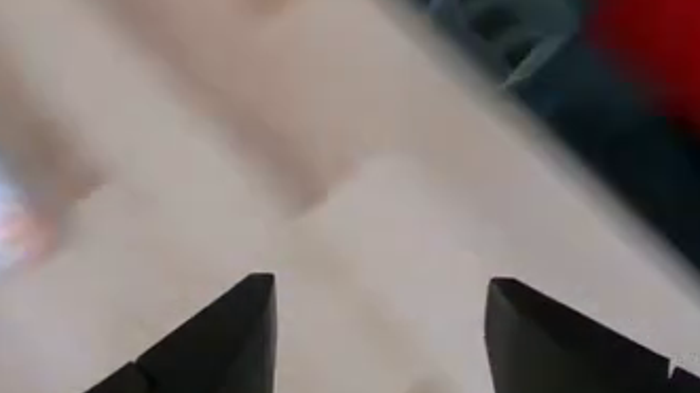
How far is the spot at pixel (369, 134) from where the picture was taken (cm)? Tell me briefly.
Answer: Somewhere near 27.1 centimeters.
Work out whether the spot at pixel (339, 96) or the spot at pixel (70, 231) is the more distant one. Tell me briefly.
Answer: The spot at pixel (339, 96), it's more distant.
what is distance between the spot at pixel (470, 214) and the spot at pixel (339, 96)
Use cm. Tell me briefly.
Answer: Somewhere around 7.0 centimeters.
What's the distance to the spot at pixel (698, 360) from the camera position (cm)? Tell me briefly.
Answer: I'd estimate 26.1 centimeters.
